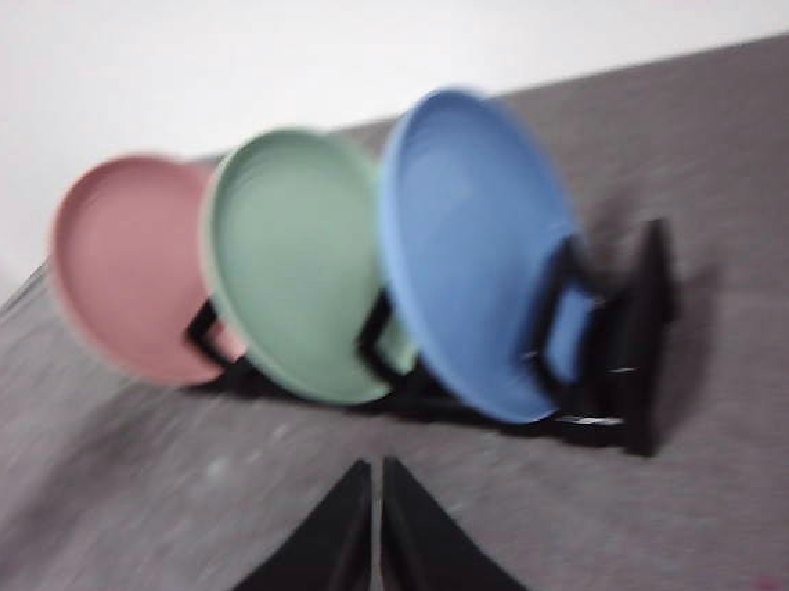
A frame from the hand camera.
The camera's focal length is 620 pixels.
**Where is the green plate at (287,224) left-right relative to the gripper fingers, and how far?
Options: left 2.4 inches | right 2.4 inches**
left 2.4 inches

**Where is the blue plate at (475,215) left-right relative to the gripper fingers, and how far?
Options: right 2.5 inches | left 2.5 inches**
right 2.5 inches

**how much further does the gripper need to advance to be level with the green plate at (287,224)
Options: 3.1 inches | 5.0 inches | 13.0 inches | 8.1 inches**
13.0 inches

**At what distance from the camera does the blue plate at (475,215) appear?
Options: 23.2 inches | 15.4 inches**
15.4 inches

